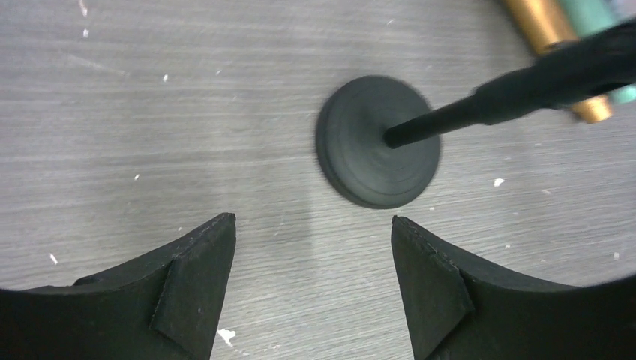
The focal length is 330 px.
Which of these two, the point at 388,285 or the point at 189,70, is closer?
the point at 189,70

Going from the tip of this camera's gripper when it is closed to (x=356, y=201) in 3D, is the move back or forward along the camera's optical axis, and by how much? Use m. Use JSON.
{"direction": "forward", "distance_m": 0.109}

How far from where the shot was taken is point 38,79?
0.672 feet

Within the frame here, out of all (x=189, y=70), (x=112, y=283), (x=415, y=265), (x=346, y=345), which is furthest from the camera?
(x=346, y=345)

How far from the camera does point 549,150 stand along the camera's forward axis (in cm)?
33.9

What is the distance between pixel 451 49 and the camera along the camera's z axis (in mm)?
307

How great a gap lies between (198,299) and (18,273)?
17.3 cm

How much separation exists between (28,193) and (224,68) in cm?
15.0

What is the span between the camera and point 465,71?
311 mm

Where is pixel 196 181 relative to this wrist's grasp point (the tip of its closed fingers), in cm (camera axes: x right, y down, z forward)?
(-8.4, -1.8, 8.1)

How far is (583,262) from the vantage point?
13.58 inches

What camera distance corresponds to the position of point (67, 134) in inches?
8.19

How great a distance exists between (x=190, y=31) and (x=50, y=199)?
146 millimetres

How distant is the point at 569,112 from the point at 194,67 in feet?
1.263

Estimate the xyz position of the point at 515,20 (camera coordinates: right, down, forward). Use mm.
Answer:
(207, -168, 335)

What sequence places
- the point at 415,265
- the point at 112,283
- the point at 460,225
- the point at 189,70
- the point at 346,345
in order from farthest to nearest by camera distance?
1. the point at 460,225
2. the point at 346,345
3. the point at 189,70
4. the point at 415,265
5. the point at 112,283

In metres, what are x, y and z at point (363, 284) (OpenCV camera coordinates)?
(0.037, 0.084, 0.265)

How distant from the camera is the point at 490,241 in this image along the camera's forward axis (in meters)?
0.308

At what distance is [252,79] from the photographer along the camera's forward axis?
247 millimetres

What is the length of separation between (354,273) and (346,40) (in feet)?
0.636

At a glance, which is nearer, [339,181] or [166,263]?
[166,263]

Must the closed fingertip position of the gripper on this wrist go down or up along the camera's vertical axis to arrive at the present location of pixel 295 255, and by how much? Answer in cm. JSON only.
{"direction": "down", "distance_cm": 3.9}

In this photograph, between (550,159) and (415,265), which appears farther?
(550,159)

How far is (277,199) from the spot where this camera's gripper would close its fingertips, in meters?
0.102

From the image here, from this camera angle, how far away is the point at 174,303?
8.7 cm

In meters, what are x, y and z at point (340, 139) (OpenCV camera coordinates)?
(0.017, -0.032, 0.248)

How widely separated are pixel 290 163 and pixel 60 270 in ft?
0.544
